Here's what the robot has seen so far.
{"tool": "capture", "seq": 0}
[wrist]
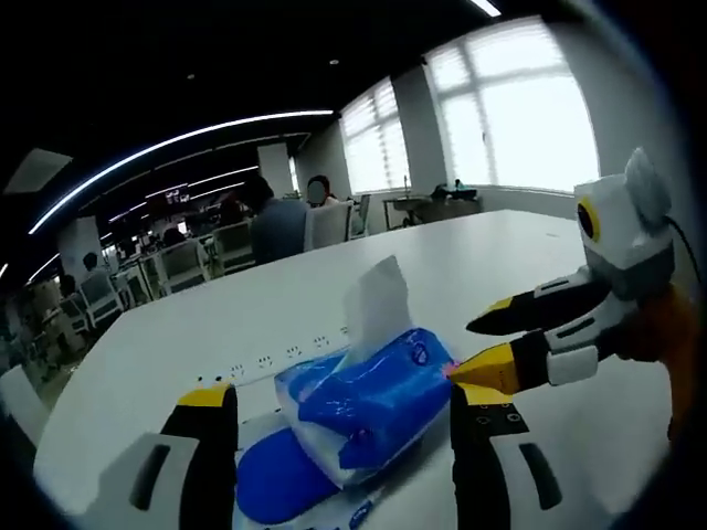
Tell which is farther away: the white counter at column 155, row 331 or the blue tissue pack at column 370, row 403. the white counter
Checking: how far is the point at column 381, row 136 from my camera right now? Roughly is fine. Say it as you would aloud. one hundred twenty-five inches
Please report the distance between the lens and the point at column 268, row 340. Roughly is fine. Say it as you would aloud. fourteen inches
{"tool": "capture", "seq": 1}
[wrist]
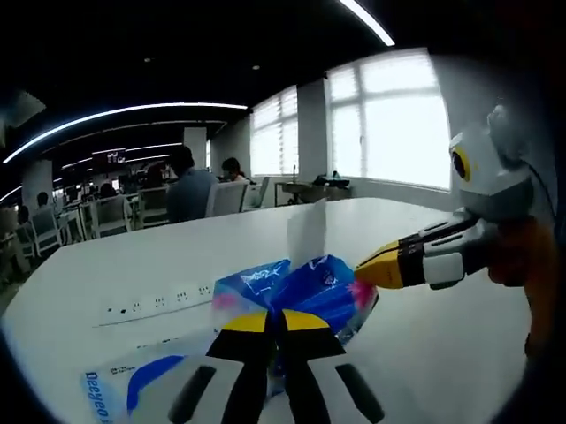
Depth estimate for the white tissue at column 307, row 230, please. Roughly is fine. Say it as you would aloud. seven inches
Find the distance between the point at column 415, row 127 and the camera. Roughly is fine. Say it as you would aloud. fifty-six inches
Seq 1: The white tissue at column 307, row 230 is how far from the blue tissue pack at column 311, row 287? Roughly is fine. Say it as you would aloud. two inches
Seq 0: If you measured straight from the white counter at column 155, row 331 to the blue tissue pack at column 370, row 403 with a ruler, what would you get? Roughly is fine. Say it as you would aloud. twenty-three inches
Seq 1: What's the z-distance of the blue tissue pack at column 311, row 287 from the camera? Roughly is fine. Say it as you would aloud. six inches
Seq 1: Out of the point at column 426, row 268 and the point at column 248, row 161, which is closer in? the point at column 426, row 268
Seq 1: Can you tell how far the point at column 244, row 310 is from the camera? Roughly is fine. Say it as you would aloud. five inches
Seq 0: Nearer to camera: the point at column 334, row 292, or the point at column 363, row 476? the point at column 363, row 476
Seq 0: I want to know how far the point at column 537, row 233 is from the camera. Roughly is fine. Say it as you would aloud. twenty-seven inches
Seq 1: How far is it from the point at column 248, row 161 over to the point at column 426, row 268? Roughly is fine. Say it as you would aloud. one hundred ninety-six inches
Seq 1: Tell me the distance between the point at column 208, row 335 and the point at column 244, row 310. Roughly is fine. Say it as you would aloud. five inches
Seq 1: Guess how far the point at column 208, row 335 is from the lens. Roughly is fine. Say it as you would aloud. eight inches
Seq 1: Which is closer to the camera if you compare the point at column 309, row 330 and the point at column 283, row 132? the point at column 309, row 330
